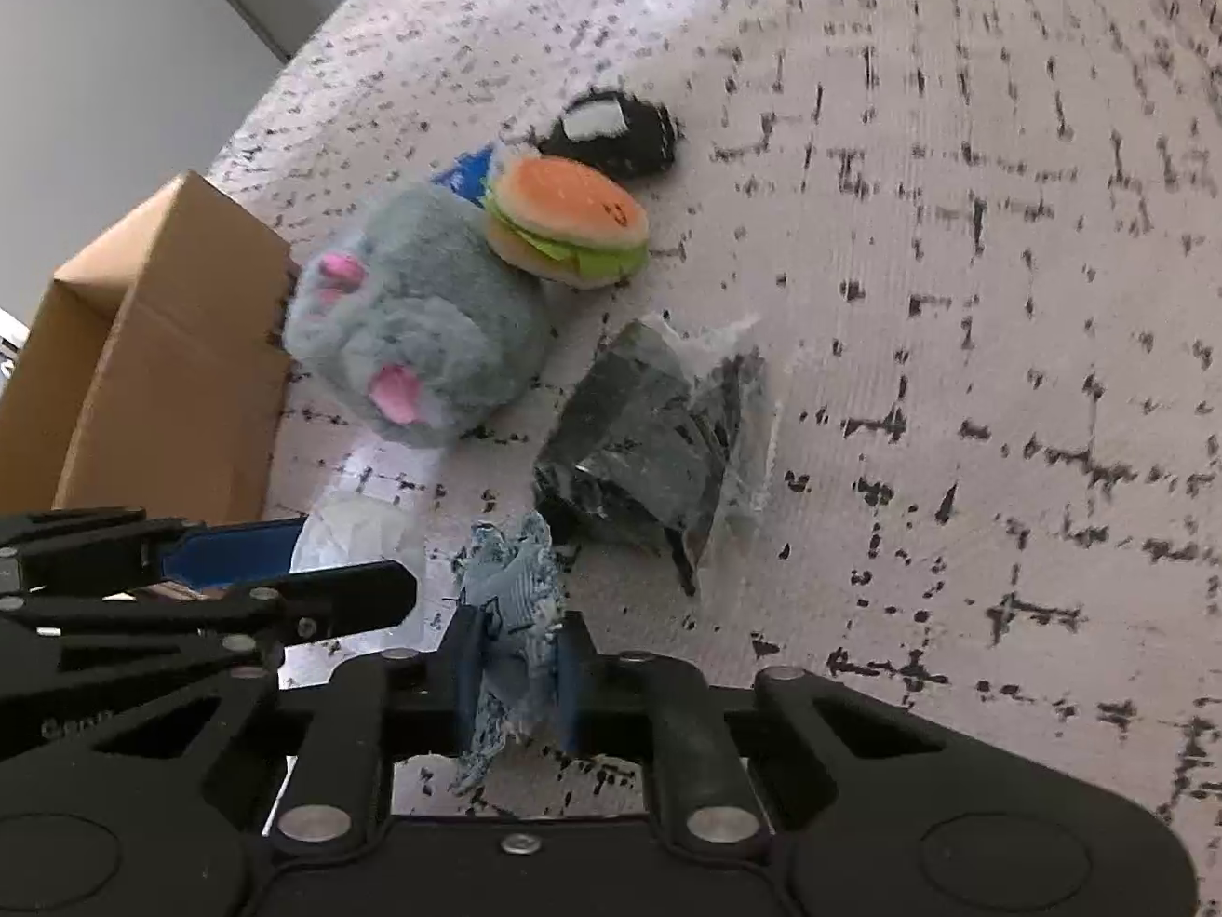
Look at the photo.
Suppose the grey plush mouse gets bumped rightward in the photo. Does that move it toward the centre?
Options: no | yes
yes
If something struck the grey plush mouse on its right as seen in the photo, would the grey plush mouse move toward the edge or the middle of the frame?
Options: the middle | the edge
the edge
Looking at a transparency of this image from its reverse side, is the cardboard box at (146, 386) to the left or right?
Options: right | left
right
